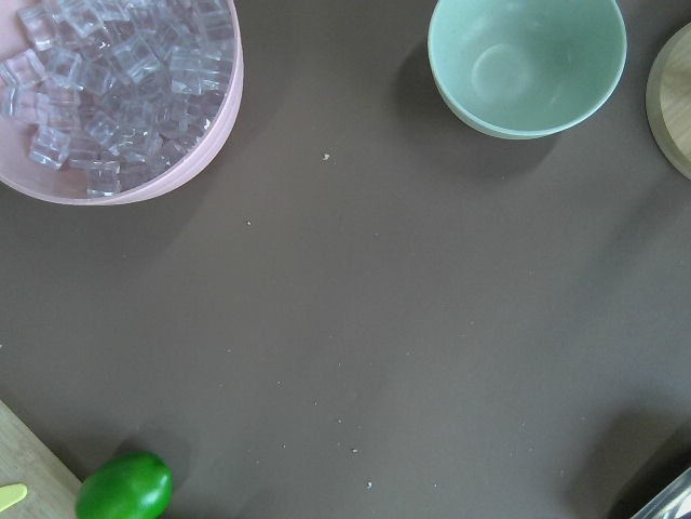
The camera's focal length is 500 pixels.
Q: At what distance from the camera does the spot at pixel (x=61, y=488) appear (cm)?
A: around 38.1 cm
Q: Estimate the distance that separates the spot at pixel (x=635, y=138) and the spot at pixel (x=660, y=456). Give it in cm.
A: around 24.0 cm
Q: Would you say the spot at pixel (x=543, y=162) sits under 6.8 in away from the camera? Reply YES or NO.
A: NO
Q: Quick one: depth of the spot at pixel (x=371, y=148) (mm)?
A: around 402 mm
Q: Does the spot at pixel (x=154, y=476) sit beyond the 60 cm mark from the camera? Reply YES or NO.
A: NO
